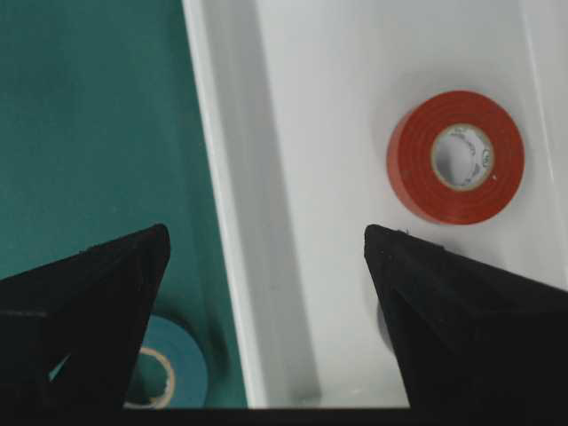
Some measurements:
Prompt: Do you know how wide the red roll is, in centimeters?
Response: 7.5

